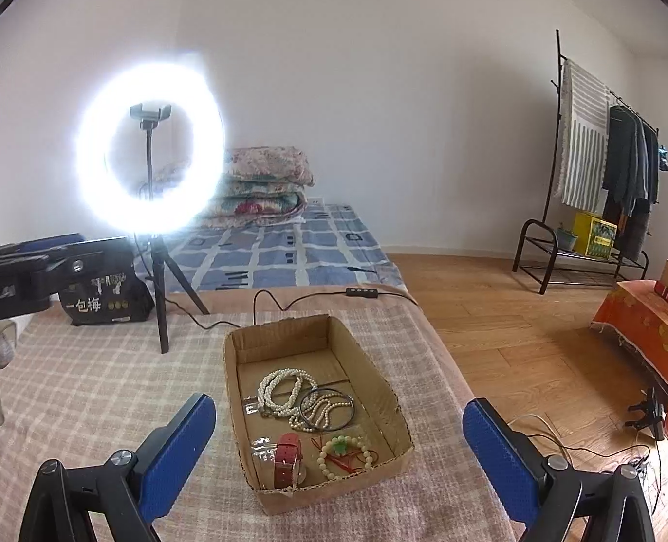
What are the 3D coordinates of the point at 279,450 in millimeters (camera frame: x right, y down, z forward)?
(-52, 164, 237)

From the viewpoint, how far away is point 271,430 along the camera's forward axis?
32.0cm

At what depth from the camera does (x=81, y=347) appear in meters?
0.428

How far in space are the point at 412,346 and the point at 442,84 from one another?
1.664 metres

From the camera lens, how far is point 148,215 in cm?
41.6

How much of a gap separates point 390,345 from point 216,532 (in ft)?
1.264

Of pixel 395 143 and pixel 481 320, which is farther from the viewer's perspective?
pixel 395 143

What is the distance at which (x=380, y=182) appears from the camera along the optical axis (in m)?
1.690

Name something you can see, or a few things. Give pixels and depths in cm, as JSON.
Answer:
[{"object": "pink checked blanket", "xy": [91, 389], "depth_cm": 33.8}]

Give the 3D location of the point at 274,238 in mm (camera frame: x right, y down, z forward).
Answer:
(-214, -119, 1064)

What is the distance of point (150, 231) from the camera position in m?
0.440

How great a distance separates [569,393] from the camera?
29.30 inches

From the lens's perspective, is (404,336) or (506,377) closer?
(404,336)

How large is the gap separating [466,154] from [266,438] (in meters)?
1.856

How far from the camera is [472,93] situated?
4.817 ft

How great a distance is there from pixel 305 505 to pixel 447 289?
136.9 cm

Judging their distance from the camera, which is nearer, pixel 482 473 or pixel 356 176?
pixel 482 473

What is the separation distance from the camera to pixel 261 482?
249mm
